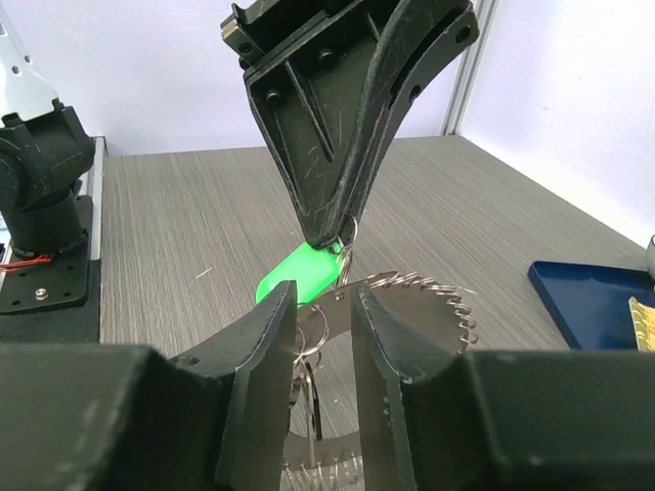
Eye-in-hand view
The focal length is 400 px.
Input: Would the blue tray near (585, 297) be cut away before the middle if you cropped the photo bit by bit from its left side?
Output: no
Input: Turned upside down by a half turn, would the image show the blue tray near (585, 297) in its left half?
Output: yes
